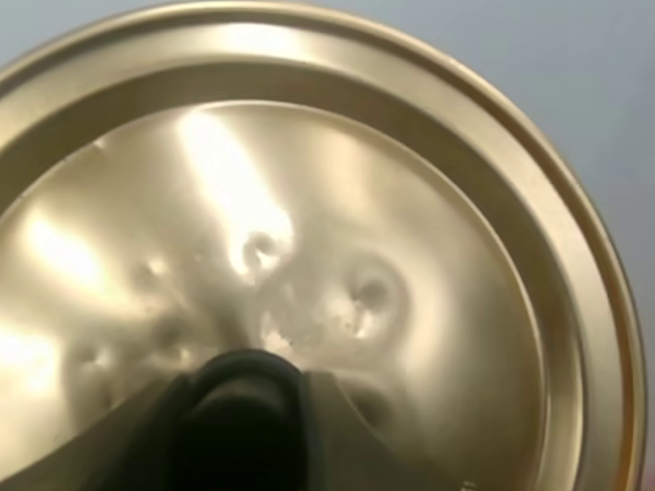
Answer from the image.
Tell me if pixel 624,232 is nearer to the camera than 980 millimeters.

yes

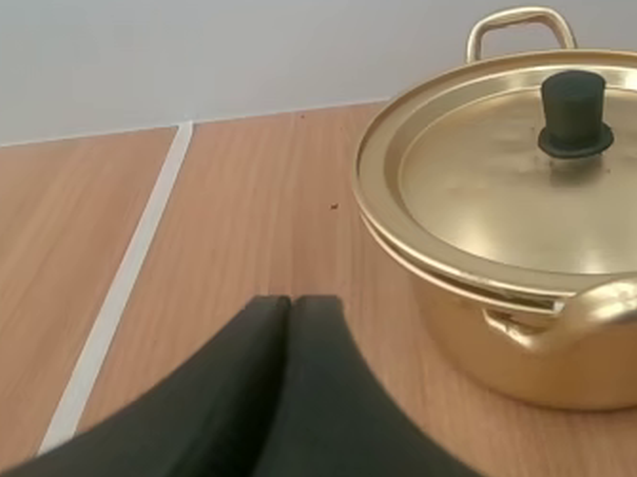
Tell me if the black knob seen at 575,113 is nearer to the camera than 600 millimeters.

yes

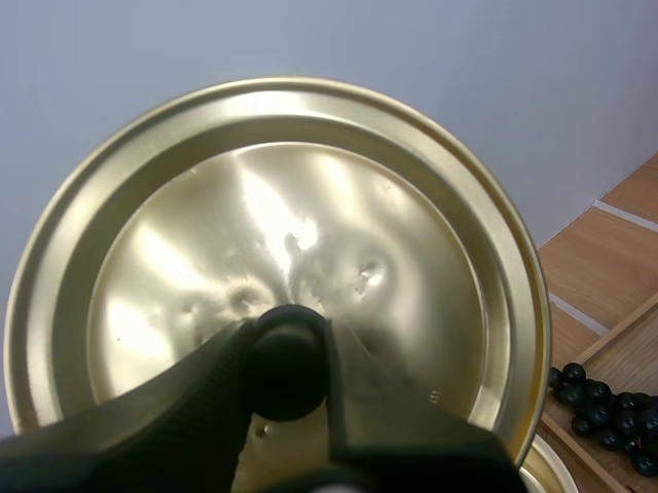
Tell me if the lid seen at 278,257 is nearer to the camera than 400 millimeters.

yes

